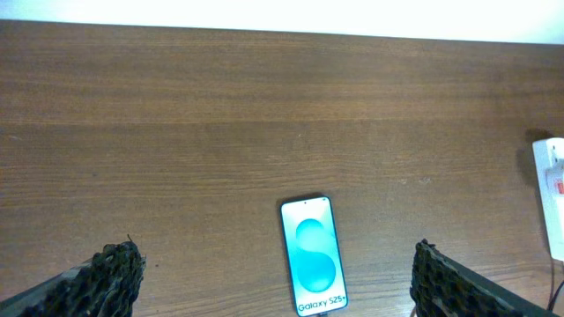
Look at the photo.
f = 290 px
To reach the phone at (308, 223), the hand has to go right.
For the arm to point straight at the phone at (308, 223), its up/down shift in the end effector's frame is 0.190 meters down.
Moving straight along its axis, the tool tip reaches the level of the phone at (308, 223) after 0.257 meters.
